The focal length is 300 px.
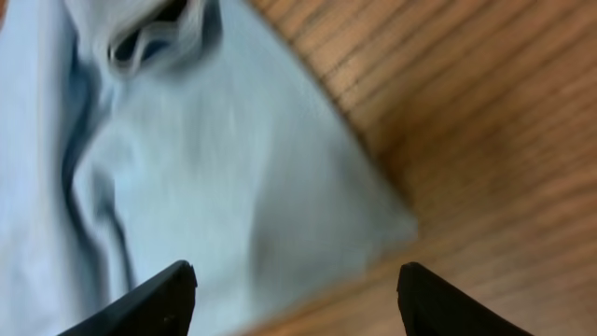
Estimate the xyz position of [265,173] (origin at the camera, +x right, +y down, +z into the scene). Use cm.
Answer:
(-1.5, 0.3, 14.7)

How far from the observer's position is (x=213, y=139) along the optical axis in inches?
5.97

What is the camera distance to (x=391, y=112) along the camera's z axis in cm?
12.7

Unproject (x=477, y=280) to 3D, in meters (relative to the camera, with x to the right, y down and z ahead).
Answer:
(0.079, 0.050, 0.131)

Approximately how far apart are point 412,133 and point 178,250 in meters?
0.137

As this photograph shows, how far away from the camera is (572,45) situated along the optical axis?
10.8cm

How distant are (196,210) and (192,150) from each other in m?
0.032

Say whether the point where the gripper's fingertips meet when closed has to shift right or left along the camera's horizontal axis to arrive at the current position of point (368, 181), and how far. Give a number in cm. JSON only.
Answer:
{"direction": "right", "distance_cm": 3.3}

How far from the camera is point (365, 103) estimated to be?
13.0 cm

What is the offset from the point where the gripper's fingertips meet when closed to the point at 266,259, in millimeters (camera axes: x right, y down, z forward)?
(-15, 13, 61)

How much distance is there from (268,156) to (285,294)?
7.3cm

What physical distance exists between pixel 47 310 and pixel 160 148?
0.157 metres

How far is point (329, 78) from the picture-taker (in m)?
0.132

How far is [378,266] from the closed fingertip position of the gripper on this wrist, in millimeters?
61

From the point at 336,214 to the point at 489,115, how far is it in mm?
75

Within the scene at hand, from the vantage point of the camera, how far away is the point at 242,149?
0.148 m

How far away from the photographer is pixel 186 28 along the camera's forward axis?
0.471 ft

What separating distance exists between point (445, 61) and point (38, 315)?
29.8cm

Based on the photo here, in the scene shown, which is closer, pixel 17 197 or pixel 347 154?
pixel 347 154

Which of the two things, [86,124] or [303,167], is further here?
[86,124]

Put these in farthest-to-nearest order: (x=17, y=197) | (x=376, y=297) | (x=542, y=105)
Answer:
(x=17, y=197) → (x=376, y=297) → (x=542, y=105)

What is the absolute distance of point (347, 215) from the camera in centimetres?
14.0

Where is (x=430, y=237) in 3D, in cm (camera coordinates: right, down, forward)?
(5.9, 3.1, 13.3)

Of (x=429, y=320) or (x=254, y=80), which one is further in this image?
(x=254, y=80)

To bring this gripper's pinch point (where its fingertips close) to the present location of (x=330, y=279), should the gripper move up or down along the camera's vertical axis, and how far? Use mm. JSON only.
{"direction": "down", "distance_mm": 21}

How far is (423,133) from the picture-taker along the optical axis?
4.95 inches

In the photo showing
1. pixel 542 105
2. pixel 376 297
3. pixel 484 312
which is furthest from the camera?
pixel 376 297
